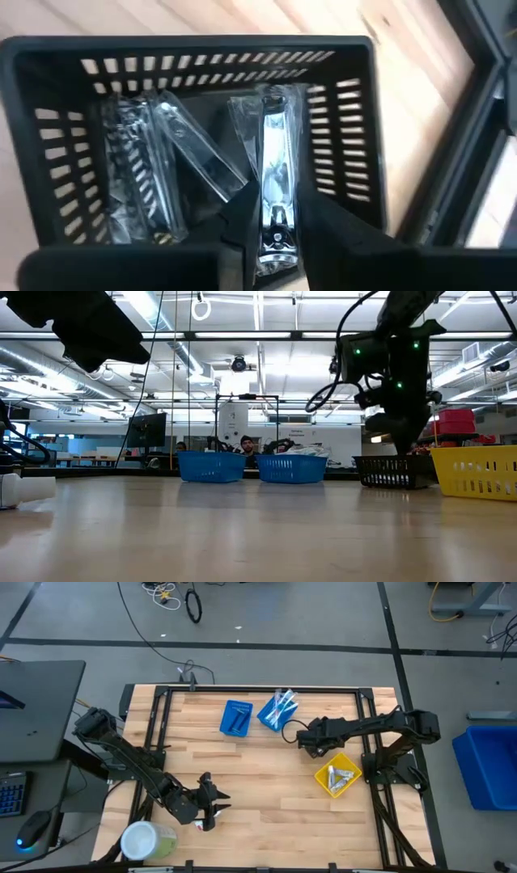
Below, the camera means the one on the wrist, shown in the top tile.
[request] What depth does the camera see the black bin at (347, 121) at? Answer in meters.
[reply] 0.159 m
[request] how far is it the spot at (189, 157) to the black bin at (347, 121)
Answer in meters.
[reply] 0.096 m
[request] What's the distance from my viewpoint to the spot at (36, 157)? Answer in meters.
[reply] 0.084 m
